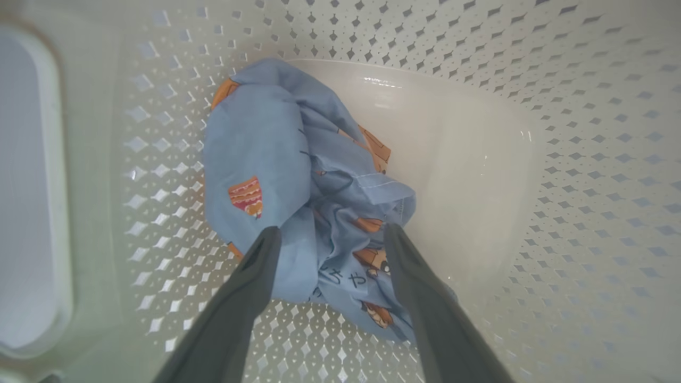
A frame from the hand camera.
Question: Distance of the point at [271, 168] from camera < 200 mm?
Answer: Yes.

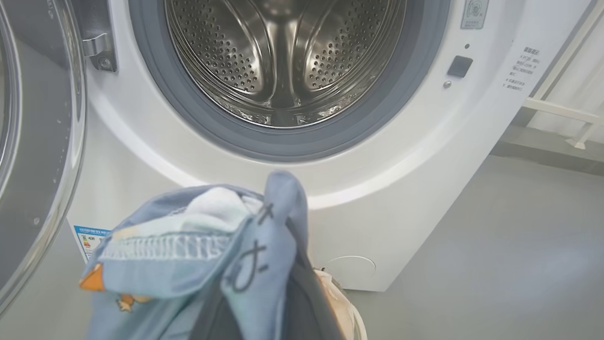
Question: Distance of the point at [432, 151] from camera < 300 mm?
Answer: No.

